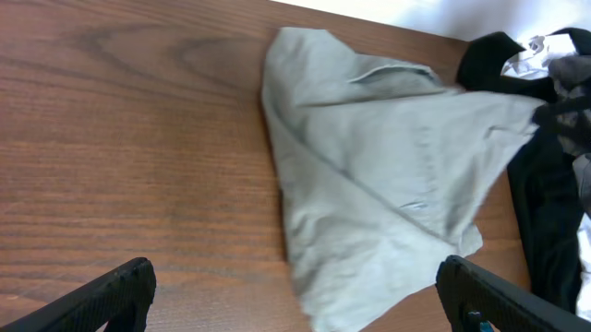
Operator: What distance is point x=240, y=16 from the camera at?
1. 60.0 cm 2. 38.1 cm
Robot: 2
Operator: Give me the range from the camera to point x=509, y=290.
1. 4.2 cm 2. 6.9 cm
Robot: 2
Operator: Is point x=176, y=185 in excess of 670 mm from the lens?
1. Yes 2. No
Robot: 2
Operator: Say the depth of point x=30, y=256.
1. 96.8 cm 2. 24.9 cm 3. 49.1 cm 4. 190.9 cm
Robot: 2
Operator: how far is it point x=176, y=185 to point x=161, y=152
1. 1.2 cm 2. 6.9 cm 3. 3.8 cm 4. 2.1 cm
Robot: 3
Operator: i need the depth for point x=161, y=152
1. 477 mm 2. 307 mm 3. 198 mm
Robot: 2
